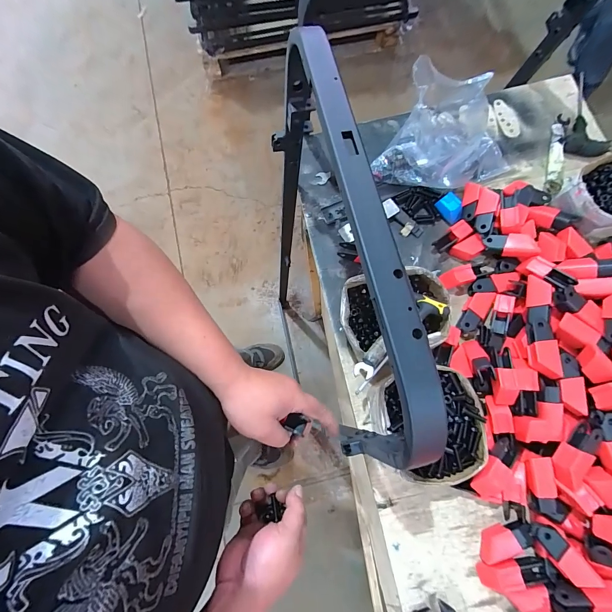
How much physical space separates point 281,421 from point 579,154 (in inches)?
30.23

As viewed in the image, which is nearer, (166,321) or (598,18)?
(166,321)

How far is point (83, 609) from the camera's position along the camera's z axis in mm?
186

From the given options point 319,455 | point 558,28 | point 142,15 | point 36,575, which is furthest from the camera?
point 142,15

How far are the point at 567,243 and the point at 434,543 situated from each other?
0.54 meters

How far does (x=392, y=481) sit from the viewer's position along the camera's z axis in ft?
1.70

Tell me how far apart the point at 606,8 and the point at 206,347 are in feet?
7.12

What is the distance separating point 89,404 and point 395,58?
7.497 ft

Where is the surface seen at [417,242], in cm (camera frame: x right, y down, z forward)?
(21.3, -12.1, 61.7)

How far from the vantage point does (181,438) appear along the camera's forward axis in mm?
277

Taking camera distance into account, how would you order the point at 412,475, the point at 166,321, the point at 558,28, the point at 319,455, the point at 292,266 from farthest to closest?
the point at 292,266
the point at 319,455
the point at 558,28
the point at 412,475
the point at 166,321

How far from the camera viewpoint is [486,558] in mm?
473

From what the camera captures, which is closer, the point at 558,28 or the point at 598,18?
the point at 558,28

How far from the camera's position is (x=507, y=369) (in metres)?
0.50

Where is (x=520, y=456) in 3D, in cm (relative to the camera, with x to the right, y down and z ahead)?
(32.6, 22.9, 49.2)

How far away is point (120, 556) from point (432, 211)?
649 mm

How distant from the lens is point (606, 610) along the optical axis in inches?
16.52

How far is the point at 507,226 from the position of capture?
56.6cm

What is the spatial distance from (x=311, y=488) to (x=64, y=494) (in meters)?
1.17

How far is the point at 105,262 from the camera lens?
315 mm

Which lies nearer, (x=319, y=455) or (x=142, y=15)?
(x=319, y=455)

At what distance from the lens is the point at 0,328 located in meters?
0.18

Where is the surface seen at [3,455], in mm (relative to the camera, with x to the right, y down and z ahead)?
(-155, 77, 166)
